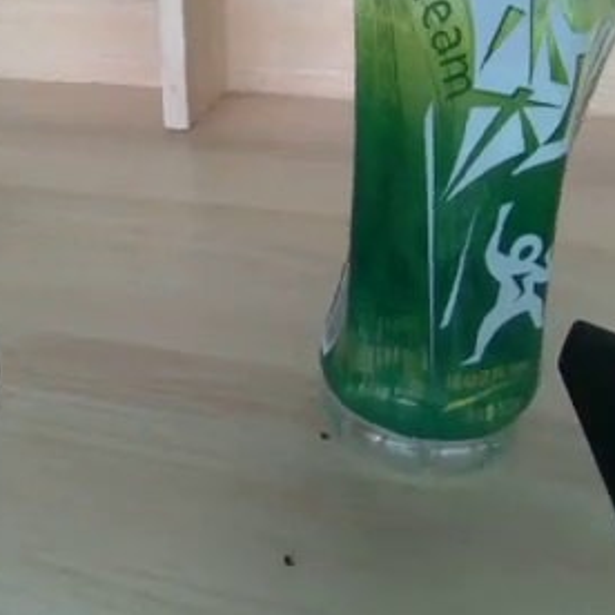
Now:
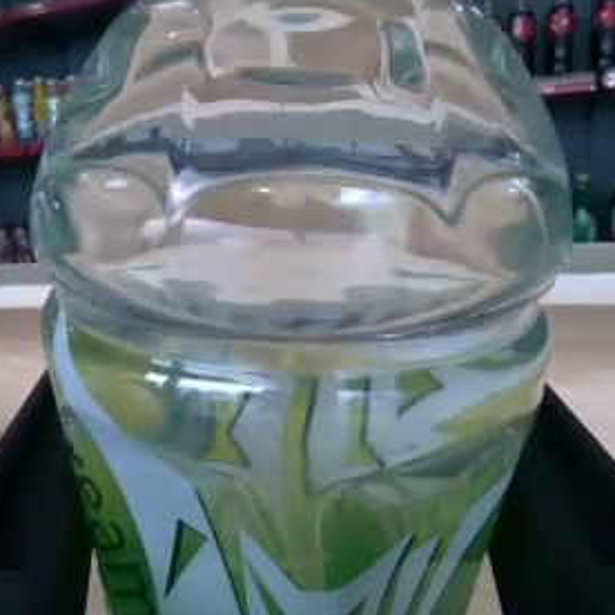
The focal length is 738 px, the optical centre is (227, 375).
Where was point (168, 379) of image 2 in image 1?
out of view
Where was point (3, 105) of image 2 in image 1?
out of view
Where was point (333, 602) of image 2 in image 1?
moved
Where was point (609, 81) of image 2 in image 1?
out of view
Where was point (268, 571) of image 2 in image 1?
moved
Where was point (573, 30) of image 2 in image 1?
out of view
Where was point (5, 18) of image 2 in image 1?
out of view
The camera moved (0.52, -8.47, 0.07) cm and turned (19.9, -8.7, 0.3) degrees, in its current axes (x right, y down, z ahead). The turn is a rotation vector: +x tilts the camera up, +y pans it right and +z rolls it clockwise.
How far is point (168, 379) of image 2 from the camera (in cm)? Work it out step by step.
In image 1: out of view, so can't triangulate
Depth by eye ≈ 8.0 cm
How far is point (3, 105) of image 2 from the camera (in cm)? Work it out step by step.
In image 1: out of view, so can't triangulate
Depth by eye ≈ 210.3 cm
